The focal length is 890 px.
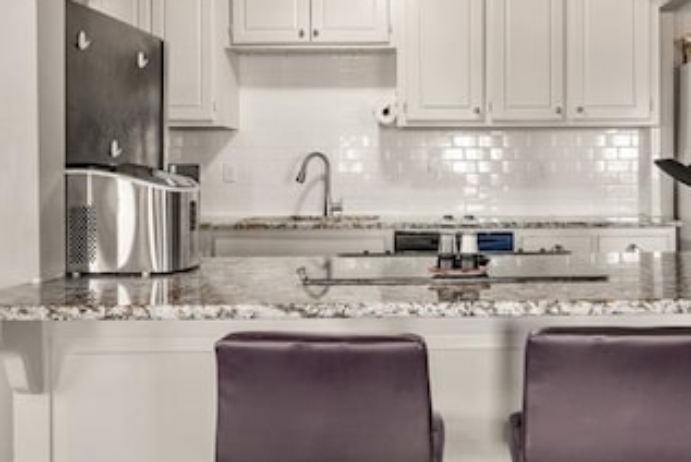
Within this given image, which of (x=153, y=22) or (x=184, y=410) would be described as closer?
(x=184, y=410)

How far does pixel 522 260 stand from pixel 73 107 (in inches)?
54.6

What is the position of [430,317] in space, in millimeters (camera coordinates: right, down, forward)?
(197, 196, 2040)

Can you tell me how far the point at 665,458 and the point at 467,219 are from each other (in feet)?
10.9

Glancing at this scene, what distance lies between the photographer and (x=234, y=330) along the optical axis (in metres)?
2.32

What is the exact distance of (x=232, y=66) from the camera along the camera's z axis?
516 centimetres

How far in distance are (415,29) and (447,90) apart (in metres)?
0.38

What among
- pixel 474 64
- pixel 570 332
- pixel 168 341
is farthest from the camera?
pixel 474 64

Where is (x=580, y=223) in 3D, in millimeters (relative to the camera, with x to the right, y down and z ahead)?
(1251, -40, 4630)

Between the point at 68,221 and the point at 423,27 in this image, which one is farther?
the point at 423,27

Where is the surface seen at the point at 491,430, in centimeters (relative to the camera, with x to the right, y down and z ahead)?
(37, 50, 222)

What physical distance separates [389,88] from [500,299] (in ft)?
11.6

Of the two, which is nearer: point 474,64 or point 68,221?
point 68,221

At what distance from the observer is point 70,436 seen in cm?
236

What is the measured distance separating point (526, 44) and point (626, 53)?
557mm

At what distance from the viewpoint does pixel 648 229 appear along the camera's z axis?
4.60 meters

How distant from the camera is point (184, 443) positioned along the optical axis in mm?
2314

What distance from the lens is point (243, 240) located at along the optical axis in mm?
4767

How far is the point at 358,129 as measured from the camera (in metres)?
5.29

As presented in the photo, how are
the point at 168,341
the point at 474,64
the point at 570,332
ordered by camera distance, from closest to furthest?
the point at 570,332 < the point at 168,341 < the point at 474,64

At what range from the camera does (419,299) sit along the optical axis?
191 cm

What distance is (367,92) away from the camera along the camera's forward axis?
5.27 metres

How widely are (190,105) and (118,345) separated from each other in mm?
2856
